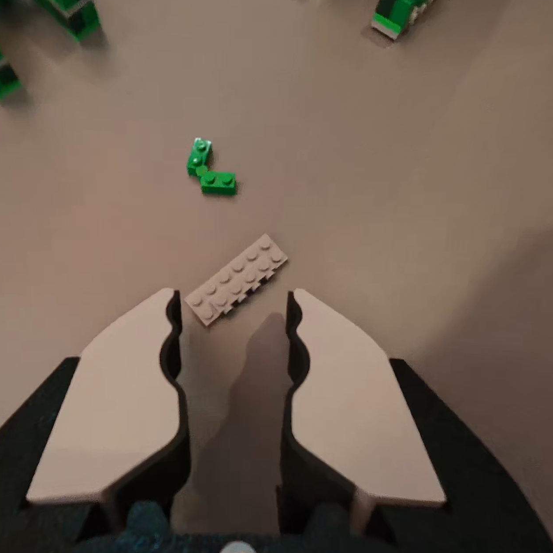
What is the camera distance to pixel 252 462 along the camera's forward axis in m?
0.14

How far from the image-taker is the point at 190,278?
162 mm

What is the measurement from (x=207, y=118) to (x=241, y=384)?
13.5 centimetres

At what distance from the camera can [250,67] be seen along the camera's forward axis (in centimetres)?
20.1

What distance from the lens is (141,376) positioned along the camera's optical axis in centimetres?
8.1

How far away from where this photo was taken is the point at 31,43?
19.5 cm

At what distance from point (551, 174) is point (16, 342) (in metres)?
0.26

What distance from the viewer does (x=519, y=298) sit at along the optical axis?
0.17m

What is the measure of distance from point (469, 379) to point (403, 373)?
3.36 inches

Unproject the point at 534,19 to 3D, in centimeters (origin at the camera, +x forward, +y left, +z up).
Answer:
(22.2, -13.1, 13.1)

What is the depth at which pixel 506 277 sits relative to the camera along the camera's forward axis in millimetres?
174

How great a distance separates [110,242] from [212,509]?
0.416 ft

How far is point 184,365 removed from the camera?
14.9cm

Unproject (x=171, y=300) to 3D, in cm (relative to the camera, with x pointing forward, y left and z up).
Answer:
(11.3, 3.5, -0.9)

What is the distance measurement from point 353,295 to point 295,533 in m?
0.10

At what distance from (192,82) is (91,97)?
0.176 feet

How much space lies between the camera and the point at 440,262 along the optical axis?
0.17 meters

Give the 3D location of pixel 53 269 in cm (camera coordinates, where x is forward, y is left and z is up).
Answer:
(15.7, 10.6, 0.3)
